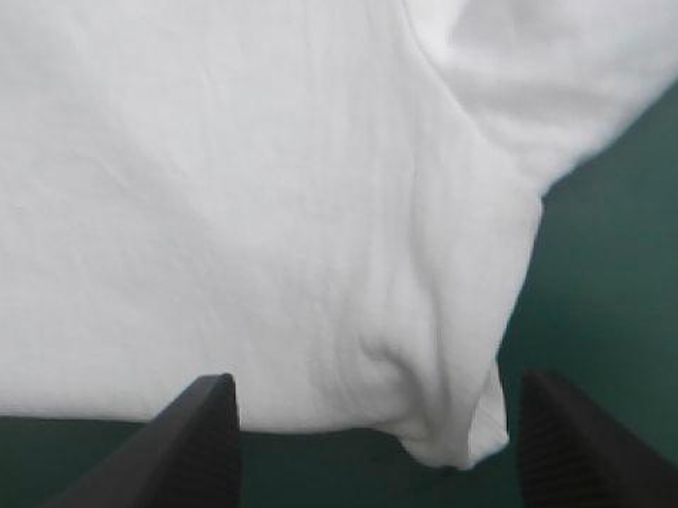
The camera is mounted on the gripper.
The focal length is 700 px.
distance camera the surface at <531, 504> 114 millimeters
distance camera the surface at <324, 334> 195 millimeters
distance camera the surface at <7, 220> 206 millimeters
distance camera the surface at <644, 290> 185 millimeters
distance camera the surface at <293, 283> 196 millimeters
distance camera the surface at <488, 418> 189 millimeters
